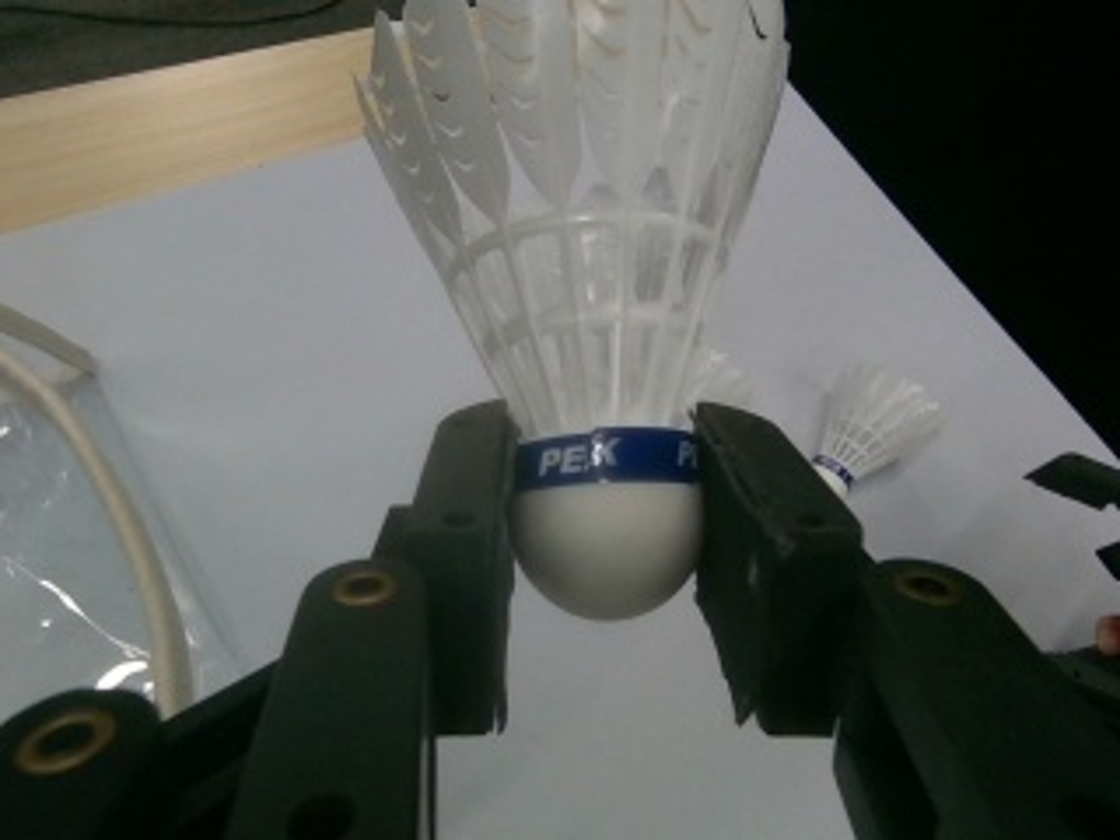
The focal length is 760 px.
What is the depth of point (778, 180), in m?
0.531
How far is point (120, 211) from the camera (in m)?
0.378
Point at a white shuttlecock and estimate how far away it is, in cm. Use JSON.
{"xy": [880, 421], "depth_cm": 40.7}
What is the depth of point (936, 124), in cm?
77.5
